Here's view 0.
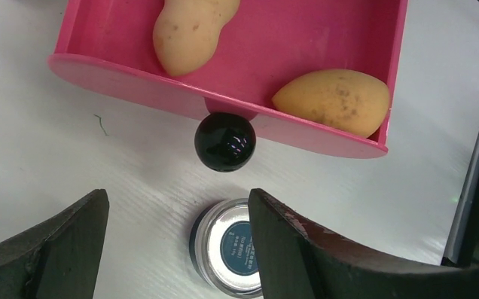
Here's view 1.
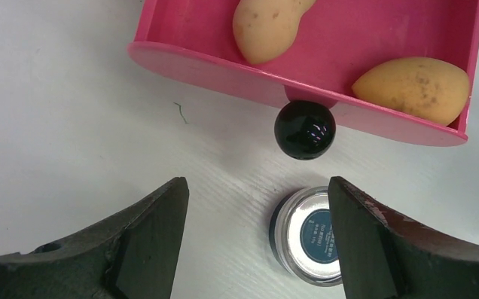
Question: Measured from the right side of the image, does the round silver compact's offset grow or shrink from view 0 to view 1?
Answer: shrink

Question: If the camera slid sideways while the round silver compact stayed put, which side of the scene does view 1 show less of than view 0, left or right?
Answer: right

